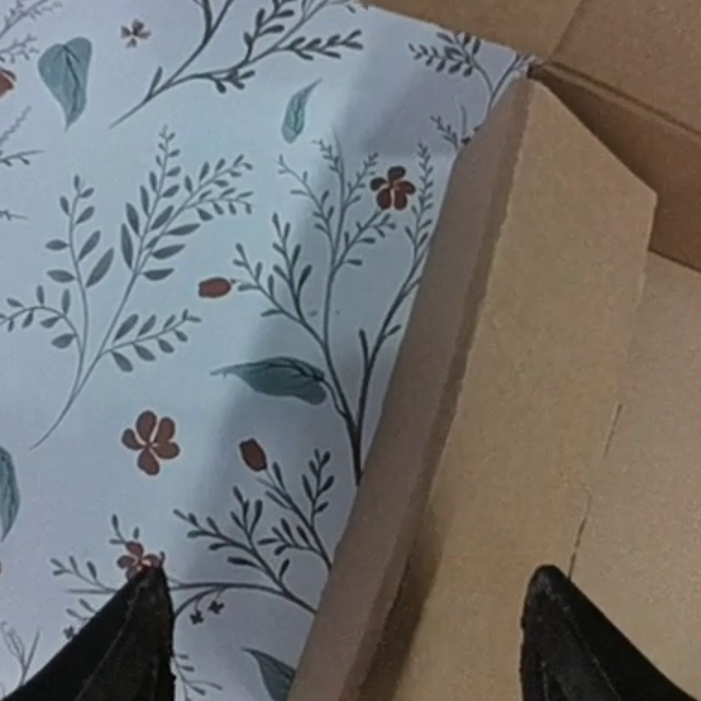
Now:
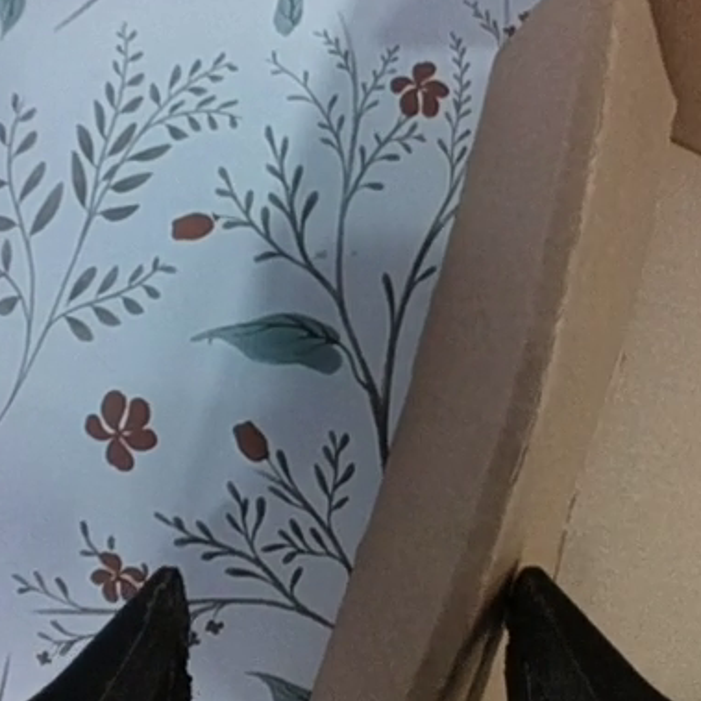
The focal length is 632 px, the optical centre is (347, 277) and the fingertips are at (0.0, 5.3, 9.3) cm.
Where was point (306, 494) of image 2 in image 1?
[294, 499]
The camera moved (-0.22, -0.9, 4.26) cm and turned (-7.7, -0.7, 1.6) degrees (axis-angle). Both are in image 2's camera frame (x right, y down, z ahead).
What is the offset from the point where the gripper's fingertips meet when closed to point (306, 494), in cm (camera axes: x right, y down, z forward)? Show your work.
Same point in image 1: (294, 499)
Lens distortion: small
Without the rotation = (294, 499) rotated by (7.7, 0.7, -1.6) degrees = (308, 408)
Parallax in y = 408 - 494 = -86 px
Pixels from centre = 408 - 277 = 131 px
Depth = (focal length * move down - pixels from centre * move ahead) / parallax = (632 * (-0.9) - 131 * 4.26) / (-86) = (-568.8 - 558.06) / (-86) = -1126.86 / (-86) = 13.1 cm
Right of the camera ~ -0.9 cm
Down from the camera ~ 4.7 cm
From the fingertips = (right, down, depth) - fingertips = (-0.9, 4.7, 13.1) - (0.0, 5.3, 9.3) = (-0.9, -0.6, 3.8) cm
If I closed now, would that point be between the fingertips? no
